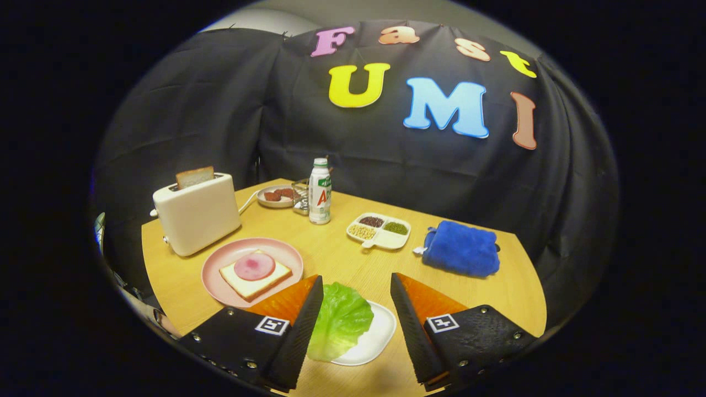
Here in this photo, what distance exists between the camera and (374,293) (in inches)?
10.74

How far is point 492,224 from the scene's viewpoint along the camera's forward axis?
1.871 ft

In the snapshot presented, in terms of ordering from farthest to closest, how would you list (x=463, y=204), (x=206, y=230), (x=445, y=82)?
(x=463, y=204), (x=445, y=82), (x=206, y=230)

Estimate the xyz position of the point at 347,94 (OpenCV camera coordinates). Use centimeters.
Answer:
(-4.7, -53.4, 61.4)

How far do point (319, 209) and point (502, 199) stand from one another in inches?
25.25

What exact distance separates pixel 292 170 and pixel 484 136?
0.896 m

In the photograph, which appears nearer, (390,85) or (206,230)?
(206,230)

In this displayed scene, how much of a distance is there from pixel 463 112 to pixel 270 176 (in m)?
1.053

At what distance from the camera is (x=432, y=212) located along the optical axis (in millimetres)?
669

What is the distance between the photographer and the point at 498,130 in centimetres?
42.2

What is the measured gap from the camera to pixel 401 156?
64.0 cm

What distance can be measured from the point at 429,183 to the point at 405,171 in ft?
0.353

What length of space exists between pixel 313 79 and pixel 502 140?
33.04 inches

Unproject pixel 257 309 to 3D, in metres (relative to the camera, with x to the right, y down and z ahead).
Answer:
(-0.053, 0.062, 0.067)

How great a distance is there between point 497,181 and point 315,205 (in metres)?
0.620

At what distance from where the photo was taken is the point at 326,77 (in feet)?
1.942

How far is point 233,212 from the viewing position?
1.233 feet

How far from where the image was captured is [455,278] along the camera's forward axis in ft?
0.989

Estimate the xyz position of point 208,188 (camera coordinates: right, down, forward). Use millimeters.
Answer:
(-321, -42, 283)

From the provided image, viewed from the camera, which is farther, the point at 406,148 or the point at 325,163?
the point at 406,148

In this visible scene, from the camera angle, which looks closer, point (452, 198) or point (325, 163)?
point (325, 163)

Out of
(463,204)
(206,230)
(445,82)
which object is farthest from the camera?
(463,204)

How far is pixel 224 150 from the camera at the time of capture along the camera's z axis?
2.491ft
